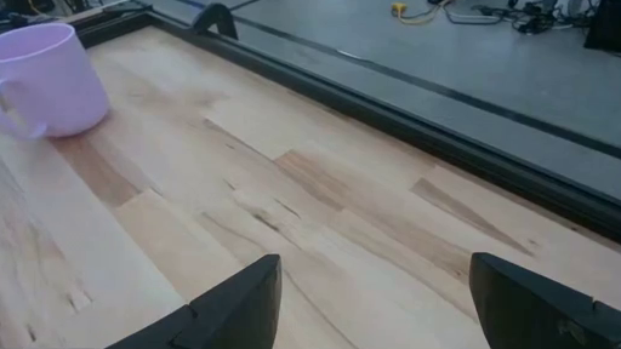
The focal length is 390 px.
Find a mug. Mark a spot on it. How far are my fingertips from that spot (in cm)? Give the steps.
Where the fingertips would meet: at (376, 265), depth ≈ 10.9 cm
Mug: at (34, 58), depth ≈ 34.8 cm
Ahead = object depth - fingertip depth = 34.8 - 10.9 = 23.9 cm
Right of the fingertips ≈ -28.2 cm
Down from the fingertips ≈ -14.4 cm
Straight-line distance = sqrt(ahead^2 + right^2 + down^2) = sqrt(23.9^2 + (-28.2)^2 + (-14.4)^2) = 39.7 cm
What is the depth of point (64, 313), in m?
0.26
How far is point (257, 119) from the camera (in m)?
0.41
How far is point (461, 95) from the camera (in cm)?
200.8
